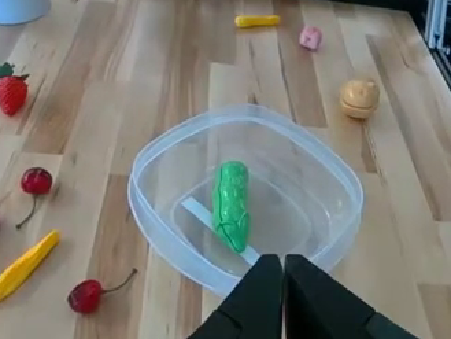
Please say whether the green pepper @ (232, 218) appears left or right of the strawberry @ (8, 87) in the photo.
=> Right
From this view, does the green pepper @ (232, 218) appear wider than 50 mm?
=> No
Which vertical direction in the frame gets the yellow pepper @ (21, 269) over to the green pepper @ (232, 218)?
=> Up
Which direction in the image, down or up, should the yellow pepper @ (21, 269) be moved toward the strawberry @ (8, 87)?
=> Up
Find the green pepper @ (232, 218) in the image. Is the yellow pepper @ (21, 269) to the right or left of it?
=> Left
